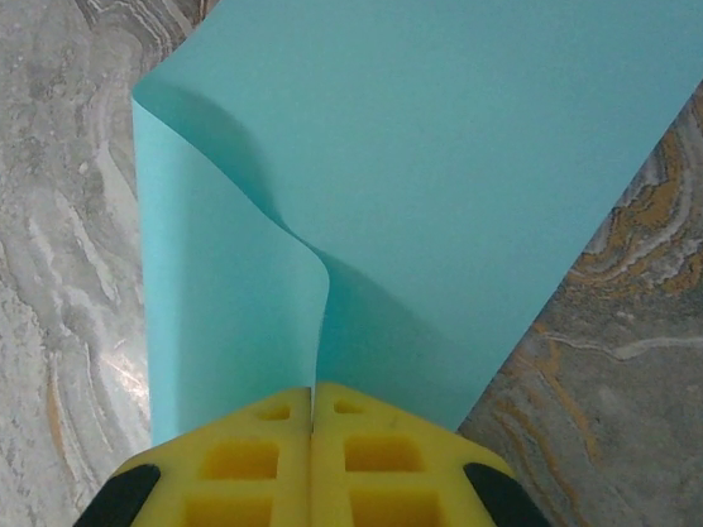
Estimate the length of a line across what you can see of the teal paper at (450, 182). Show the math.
True size ≈ 10.2 cm
Edges: (138, 182), (629, 182)
Size in the image = 629 - 138 = 491 px
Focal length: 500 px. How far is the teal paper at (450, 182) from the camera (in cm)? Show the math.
Distance = focal length × true size / size in the image = 500 × 10.2 / 491 = 10.4 cm
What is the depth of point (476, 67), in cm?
9.8
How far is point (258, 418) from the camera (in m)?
0.077
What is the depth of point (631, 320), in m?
0.086
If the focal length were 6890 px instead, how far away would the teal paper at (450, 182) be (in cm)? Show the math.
Distance = focal length × true size / size in the image = 6890 × 10.2 / 491 = 143.1 cm
